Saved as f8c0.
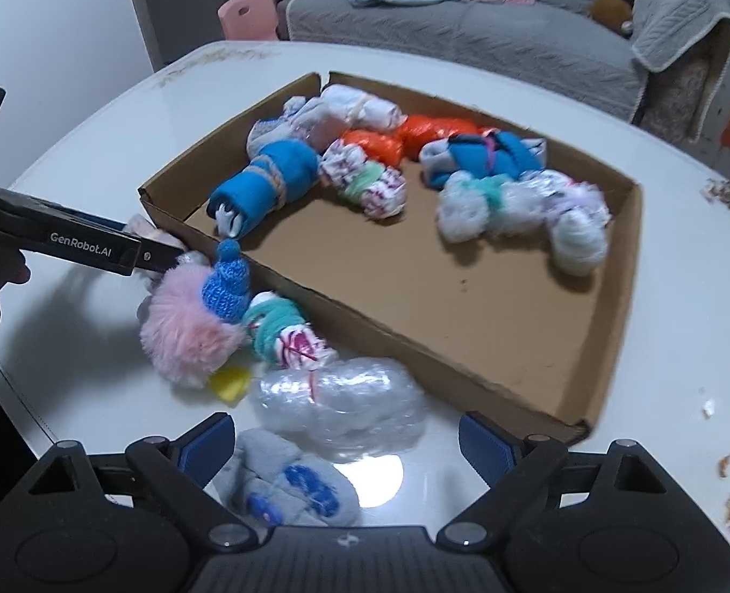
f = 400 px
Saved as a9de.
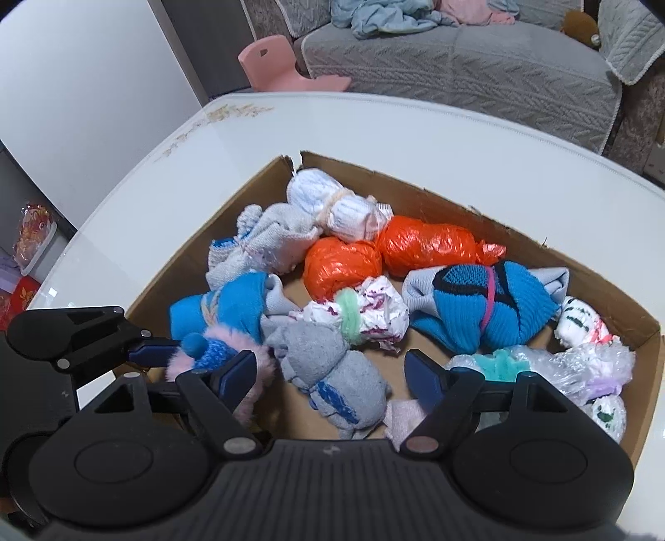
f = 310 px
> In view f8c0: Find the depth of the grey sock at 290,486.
~15.8 cm
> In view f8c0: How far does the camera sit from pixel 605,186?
~28.1 cm
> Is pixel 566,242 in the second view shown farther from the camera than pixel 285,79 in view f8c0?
no
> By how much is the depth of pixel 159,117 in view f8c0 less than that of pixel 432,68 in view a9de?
34.6 cm
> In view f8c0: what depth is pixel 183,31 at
~161.5 cm
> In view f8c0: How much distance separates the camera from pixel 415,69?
~47.2 cm
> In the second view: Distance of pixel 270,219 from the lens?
~20.6 cm
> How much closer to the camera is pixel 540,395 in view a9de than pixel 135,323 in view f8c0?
17.5 cm
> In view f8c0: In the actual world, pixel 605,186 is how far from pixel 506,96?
~21.7 cm
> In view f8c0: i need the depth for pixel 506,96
~43.1 cm
